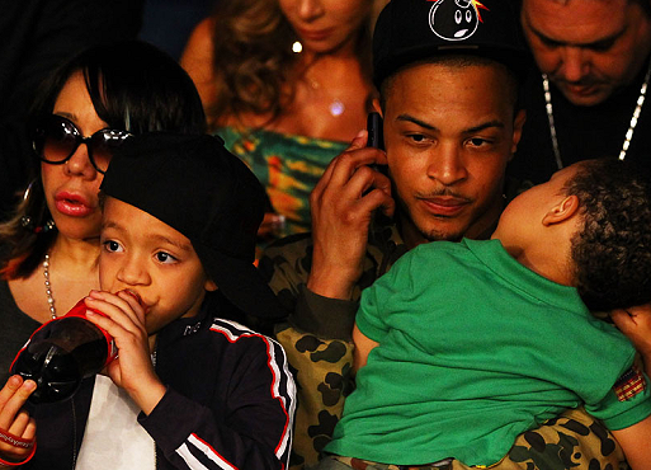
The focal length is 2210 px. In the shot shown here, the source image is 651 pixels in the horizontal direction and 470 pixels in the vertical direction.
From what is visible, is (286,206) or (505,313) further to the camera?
(286,206)

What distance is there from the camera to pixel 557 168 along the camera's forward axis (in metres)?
6.19

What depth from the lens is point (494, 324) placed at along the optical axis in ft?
13.8

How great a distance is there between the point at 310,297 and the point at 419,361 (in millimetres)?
385

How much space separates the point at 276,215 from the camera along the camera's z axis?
6.69 meters

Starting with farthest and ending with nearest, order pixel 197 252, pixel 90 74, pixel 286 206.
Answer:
pixel 286 206 → pixel 90 74 → pixel 197 252

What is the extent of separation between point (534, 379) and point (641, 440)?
0.27 metres

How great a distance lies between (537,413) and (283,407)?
0.52m

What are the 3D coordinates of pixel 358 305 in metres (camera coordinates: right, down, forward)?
(0.07, 0.15, 4.64)

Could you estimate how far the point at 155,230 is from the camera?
4120 mm

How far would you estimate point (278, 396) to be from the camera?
13.5 feet

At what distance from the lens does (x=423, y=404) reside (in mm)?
4254

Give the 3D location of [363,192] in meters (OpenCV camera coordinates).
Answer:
(0.08, -0.09, 4.76)

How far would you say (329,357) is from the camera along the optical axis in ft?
14.7

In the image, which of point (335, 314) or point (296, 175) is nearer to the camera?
point (335, 314)

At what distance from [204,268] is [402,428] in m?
0.49

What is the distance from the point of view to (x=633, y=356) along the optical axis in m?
4.26

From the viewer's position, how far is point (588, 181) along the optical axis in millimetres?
4389

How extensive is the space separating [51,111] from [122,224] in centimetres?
93

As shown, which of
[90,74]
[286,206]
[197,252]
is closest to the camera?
[197,252]

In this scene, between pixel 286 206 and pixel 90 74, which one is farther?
pixel 286 206

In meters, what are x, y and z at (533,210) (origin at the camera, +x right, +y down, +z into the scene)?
(0.42, -0.05, 4.46)

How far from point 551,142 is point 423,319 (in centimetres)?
214
